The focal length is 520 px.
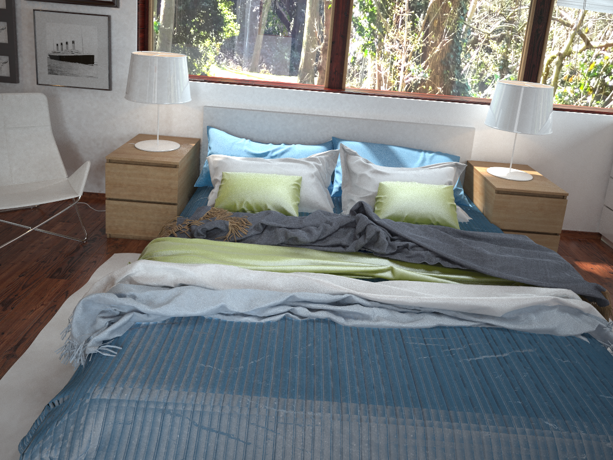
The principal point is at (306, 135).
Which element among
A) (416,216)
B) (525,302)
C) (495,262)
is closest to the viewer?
(525,302)

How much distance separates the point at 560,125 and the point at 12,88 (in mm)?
3783

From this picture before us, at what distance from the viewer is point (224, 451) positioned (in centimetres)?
142

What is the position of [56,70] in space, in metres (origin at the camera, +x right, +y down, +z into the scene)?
(-1.69, -0.44, 3.53)

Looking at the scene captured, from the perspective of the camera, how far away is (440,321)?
1.96 m

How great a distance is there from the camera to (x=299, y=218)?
251 centimetres

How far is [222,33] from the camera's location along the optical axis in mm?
3636

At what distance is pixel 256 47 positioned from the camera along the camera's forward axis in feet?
12.0

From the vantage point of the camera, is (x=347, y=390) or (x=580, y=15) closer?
(x=347, y=390)

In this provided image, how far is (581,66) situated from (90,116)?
11.3 ft

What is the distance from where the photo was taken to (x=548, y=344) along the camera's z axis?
1.92 m

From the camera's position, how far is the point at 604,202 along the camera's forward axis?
372 centimetres

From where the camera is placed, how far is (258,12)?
3603 millimetres

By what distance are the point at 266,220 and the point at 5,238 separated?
1.68 meters

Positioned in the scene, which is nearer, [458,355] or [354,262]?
[458,355]

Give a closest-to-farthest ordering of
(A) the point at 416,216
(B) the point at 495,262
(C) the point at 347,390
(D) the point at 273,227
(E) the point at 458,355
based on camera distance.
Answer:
(C) the point at 347,390 < (E) the point at 458,355 < (B) the point at 495,262 < (D) the point at 273,227 < (A) the point at 416,216

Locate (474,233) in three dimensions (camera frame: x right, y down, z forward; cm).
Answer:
(81, 47, 251)

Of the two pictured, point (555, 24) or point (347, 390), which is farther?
point (555, 24)

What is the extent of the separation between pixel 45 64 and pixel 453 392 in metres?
3.19

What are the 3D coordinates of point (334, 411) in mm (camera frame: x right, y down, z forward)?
(81, 801, 1517)

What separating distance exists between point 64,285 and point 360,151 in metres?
1.88

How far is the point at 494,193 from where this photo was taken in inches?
122

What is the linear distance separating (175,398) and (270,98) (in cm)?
231
